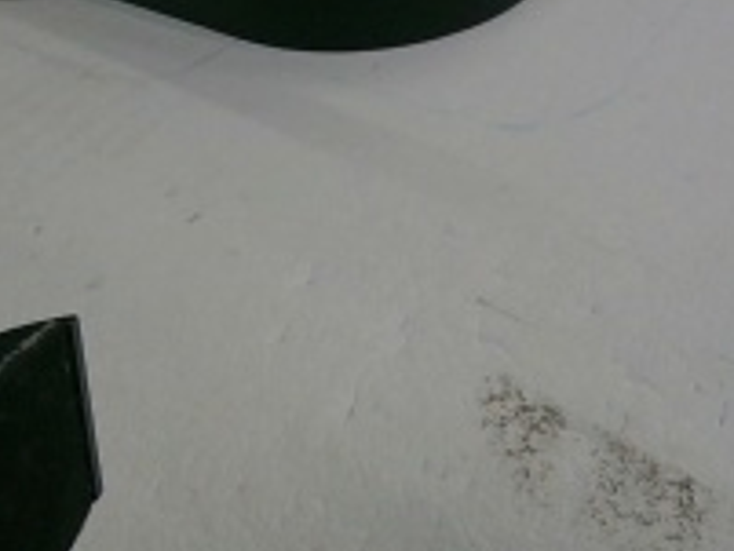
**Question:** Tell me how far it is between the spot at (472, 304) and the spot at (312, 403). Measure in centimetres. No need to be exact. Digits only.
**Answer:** 5

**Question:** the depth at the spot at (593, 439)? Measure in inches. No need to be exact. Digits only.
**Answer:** 6

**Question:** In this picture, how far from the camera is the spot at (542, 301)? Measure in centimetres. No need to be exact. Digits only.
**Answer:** 19

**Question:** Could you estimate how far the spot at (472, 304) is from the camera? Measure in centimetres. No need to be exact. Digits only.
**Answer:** 19

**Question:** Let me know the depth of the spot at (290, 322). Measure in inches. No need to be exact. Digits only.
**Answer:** 7

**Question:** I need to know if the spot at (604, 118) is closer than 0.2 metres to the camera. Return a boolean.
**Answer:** false

